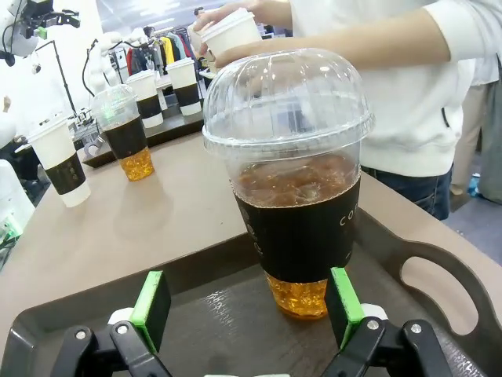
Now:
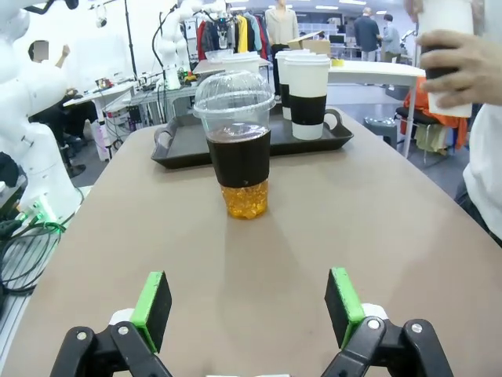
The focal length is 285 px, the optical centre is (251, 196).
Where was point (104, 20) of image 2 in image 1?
[38, 65]
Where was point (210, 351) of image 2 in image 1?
[106, 243]
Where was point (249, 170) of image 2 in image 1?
[129, 144]
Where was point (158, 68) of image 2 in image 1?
[93, 101]
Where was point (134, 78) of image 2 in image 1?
[74, 115]
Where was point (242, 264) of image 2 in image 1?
[132, 201]
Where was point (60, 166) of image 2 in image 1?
[21, 191]
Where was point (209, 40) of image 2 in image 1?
[138, 66]
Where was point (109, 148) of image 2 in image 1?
hidden
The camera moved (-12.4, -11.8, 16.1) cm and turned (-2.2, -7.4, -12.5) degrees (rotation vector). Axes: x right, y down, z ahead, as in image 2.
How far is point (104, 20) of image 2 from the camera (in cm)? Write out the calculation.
Same point in image 1: (38, 65)
Lens distortion: too large to triangulate
Estimated depth ~ 187.4 cm
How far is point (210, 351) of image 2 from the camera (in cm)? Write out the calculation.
Same point in image 1: (106, 243)
Lens distortion: too large to triangulate
Estimated depth ~ 21.1 cm
